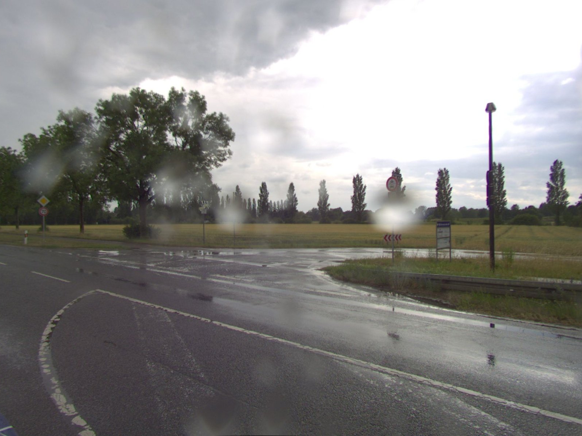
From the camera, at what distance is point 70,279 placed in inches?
366

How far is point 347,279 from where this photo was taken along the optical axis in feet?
32.7

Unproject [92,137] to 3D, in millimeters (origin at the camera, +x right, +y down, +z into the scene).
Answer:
(-16588, -6560, 29162)

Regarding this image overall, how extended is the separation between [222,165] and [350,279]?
25508 mm

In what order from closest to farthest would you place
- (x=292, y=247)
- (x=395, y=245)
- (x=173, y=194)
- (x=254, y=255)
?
(x=254, y=255) < (x=292, y=247) < (x=395, y=245) < (x=173, y=194)

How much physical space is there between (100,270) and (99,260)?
443 centimetres

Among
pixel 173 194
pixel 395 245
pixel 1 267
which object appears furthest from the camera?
pixel 173 194

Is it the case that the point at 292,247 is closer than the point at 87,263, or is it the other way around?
the point at 87,263

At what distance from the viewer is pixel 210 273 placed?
1110 centimetres

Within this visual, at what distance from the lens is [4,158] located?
44598 millimetres

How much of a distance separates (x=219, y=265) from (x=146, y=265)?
2763 mm

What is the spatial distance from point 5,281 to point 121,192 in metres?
22.1

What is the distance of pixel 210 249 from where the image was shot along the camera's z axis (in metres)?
22.9

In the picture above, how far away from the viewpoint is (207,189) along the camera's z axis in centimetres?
2740

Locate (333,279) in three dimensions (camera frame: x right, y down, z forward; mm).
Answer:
(1190, 1704, 10447)

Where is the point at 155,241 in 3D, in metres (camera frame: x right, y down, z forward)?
(-11.46, 1.92, 29.94)

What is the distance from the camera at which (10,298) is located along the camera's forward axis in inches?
266

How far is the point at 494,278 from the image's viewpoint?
8.93 meters

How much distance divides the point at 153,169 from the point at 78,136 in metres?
7.16

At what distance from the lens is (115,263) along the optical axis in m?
13.9

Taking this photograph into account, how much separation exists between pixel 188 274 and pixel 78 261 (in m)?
7.01

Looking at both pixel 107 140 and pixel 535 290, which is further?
pixel 107 140

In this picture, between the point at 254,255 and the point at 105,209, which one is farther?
the point at 105,209
